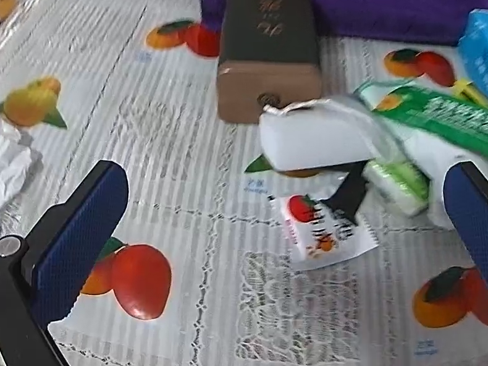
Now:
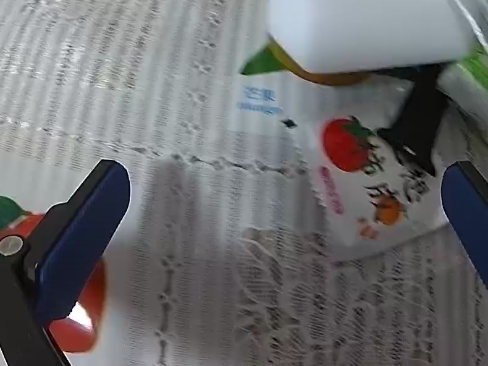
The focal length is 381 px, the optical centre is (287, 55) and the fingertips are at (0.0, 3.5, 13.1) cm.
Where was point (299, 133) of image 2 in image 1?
[276, 203]
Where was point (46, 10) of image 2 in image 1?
[127, 133]
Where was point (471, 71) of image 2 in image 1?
[379, 165]
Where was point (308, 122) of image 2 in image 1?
[281, 197]
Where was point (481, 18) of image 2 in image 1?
[375, 138]
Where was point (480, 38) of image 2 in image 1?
[373, 150]
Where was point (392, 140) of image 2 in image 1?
[331, 206]
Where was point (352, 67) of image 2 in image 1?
[302, 167]
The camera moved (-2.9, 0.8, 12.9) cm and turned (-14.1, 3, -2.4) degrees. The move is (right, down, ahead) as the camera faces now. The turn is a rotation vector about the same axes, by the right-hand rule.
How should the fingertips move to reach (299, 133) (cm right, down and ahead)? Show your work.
Same point in image 1: (276, 203)
Lens distortion: small
Corrected for the turn = (276, 203) rotated by (14.1, -3, 2.4) degrees = (253, 102)
Parallax in x = 253 - 299 = -46 px
Pixels from centre = 253 - 287 = -34 px
Depth = (focal length * move right - pixels from centre * move ahead) / parallax = (381 * (-2.9) - (-34) * 12.9) / (-46) = (-1104.9 - (-438.6)) / (-46) = -666.3 / (-46) = 14.5 cm
Right of the camera = (x - centre x) * depth / focal length = (299 - 287) * 14.5 / 381 = 0.5 cm
Down from the camera = (y - centre y) * depth / focal length = (133 - 55) * 14.5 / 381 = 3.0 cm
Offset = (right, down, depth) - fingertips = (0.5, 3.0, 14.5) - (0.0, 3.5, 13.1) = (0.5, -0.5, 1.4) cm
Between the fingers? maybe
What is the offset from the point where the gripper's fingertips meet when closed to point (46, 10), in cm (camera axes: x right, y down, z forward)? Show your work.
Same point in image 1: (127, 133)
Lens distortion: too large to triangulate
Estimated depth ~ 15.7 cm
Right of the camera ~ -11.7 cm
Down from the camera ~ -2.2 cm
Offset = (right, down, depth) - fingertips = (-11.7, -2.2, 15.7) - (0.0, 3.5, 13.1) = (-11.7, -5.7, 2.6) cm
Between the fingers? no
